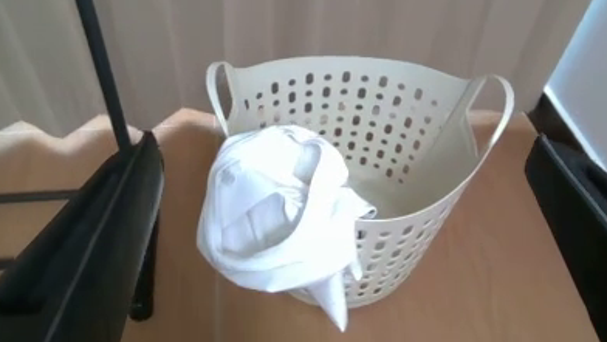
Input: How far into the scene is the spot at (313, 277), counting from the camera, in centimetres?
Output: Approx. 64.1 cm.
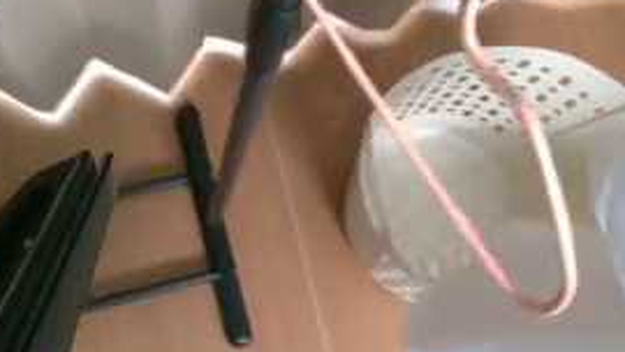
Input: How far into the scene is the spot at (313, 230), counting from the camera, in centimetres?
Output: Approx. 130.6 cm.
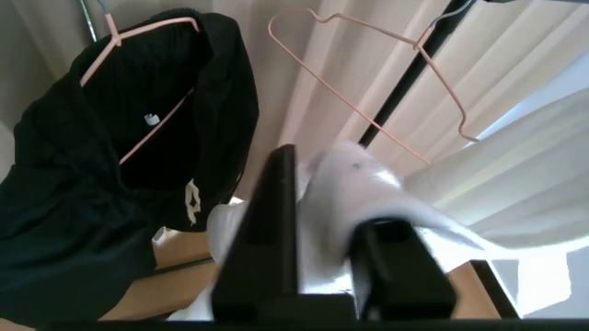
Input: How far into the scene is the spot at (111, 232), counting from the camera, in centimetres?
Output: Approx. 36.0 cm.
